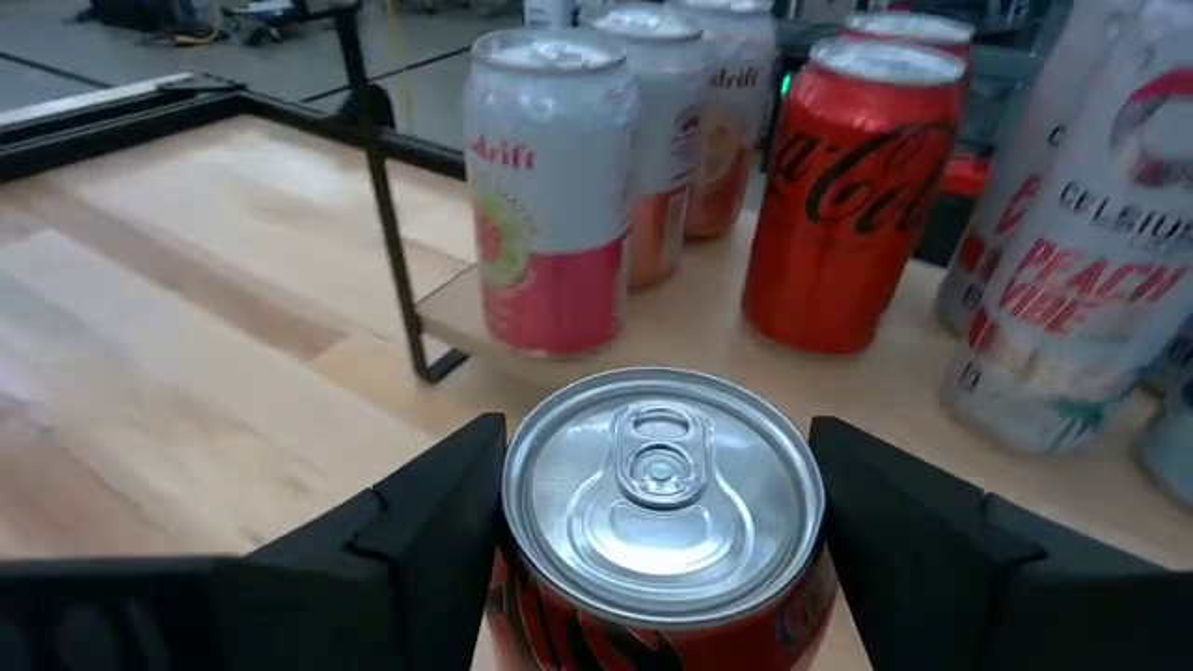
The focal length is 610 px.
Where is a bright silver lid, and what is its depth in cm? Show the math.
Location: (863, 58)
Opposite edges: (811, 53), (965, 72)
Apparent span = √((965 − 811)² + (72 − 53)²) = 155 px
True span ≈ 5.4 cm
Depth = focal length × true span / apparent span = 610 × 5.4 / 155 = 21.3 cm
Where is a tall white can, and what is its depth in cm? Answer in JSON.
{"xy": [1087, 301], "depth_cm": 19.6}
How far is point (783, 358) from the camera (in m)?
0.281
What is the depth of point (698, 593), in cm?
8.3
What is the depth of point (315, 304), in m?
0.376
